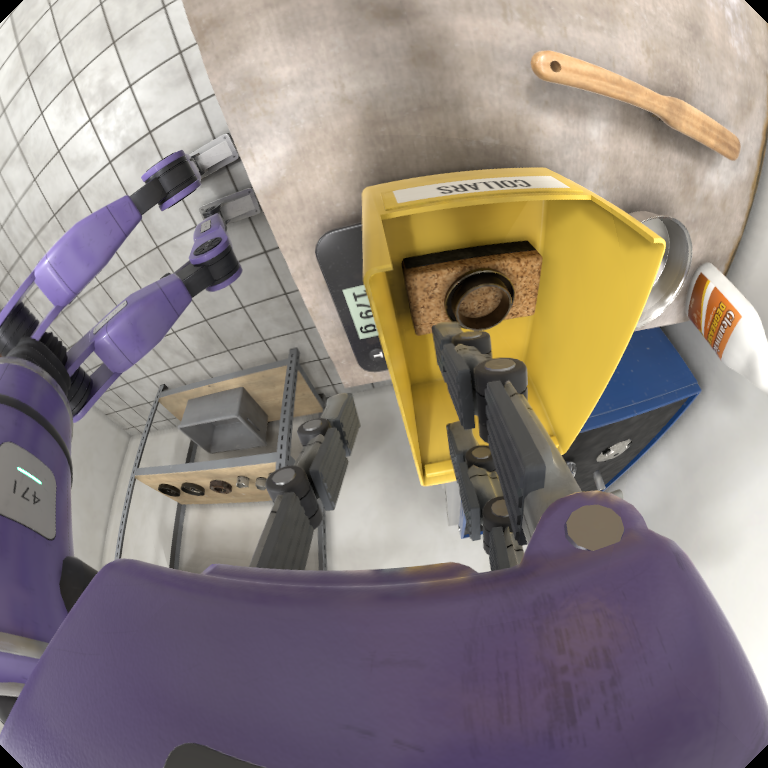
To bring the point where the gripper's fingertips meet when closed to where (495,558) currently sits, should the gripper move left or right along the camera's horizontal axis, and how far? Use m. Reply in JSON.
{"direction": "right", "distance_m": 0.029}

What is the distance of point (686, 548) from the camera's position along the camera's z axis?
0.39m

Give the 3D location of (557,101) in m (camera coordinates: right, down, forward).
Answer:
(0.131, -0.214, 0.146)

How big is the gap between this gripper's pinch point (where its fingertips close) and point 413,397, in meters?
0.21

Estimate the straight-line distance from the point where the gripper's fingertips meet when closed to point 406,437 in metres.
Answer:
1.35

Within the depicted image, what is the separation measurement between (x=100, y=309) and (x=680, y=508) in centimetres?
215.9

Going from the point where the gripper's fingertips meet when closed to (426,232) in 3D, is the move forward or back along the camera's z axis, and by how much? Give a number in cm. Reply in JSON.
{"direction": "forward", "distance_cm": 7.5}

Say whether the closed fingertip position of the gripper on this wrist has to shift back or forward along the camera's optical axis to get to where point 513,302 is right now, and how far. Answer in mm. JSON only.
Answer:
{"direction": "forward", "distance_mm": 90}

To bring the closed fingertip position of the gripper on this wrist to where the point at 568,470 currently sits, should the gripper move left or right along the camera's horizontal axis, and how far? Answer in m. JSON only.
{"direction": "right", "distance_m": 0.026}

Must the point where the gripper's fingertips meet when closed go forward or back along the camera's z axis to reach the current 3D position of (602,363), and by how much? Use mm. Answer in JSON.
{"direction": "forward", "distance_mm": 41}

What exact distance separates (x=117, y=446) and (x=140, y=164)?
1.98m

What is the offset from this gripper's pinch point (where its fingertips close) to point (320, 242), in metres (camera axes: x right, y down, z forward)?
(-0.055, -0.125, 0.077)

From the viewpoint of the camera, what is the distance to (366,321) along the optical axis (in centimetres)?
29.0

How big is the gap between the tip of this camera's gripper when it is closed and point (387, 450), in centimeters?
134.2

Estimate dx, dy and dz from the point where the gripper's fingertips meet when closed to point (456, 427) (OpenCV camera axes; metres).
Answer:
(0.031, 0.005, 0.013)

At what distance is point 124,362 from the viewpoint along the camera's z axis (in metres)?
0.47

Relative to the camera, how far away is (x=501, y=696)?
0.58 inches

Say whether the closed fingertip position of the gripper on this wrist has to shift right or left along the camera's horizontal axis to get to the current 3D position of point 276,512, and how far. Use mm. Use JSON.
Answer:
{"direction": "left", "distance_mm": 39}

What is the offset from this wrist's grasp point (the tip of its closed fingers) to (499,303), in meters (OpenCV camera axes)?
(0.088, -0.083, 0.096)

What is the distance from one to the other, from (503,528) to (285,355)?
1.45 metres
